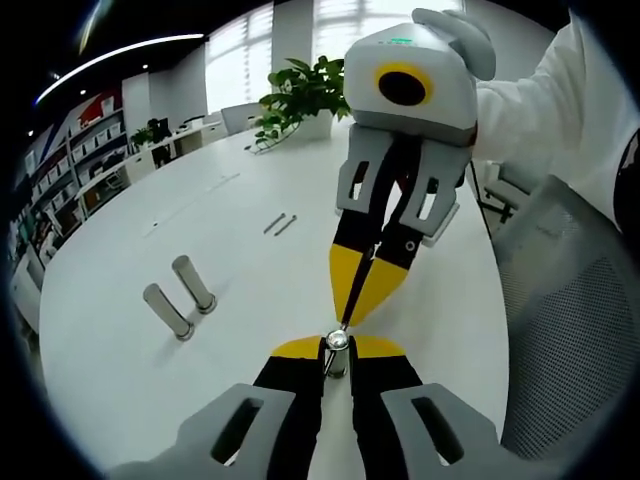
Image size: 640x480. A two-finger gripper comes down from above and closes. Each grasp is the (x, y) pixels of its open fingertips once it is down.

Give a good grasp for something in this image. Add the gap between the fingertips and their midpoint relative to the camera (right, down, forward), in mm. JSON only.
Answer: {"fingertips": [[177, 295], [209, 272]], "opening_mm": 42, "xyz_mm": [-137, 39, 172]}

